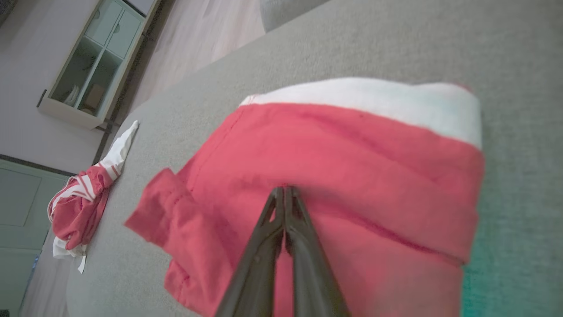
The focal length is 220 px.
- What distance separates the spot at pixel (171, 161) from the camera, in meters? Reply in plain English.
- The camera is separated from the spot at pixel (171, 161) by 0.265m.
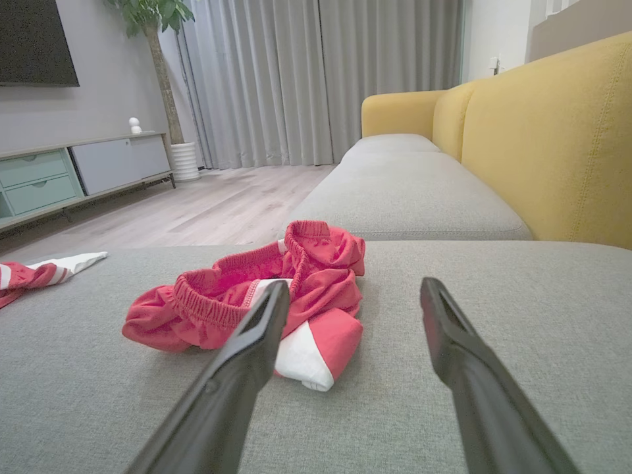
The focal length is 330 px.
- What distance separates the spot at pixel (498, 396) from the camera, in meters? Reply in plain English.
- The camera is separated from the spot at pixel (498, 396) by 0.059m.
